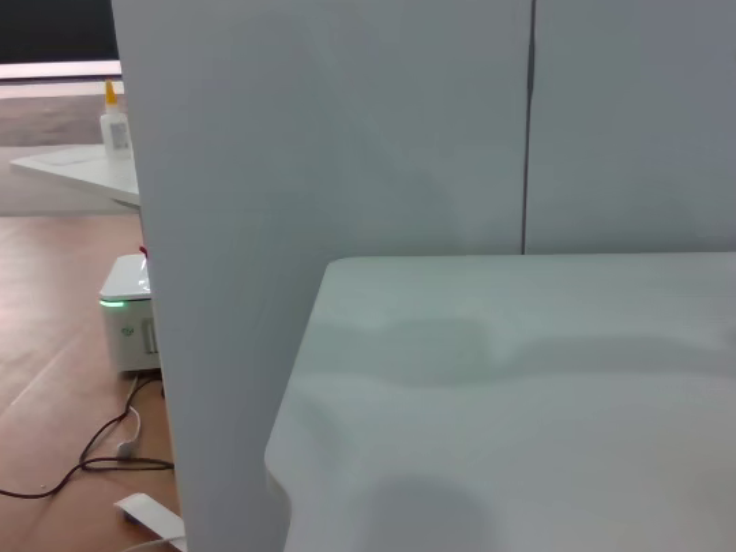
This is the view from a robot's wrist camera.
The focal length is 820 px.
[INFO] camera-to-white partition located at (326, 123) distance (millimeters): 752
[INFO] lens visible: no
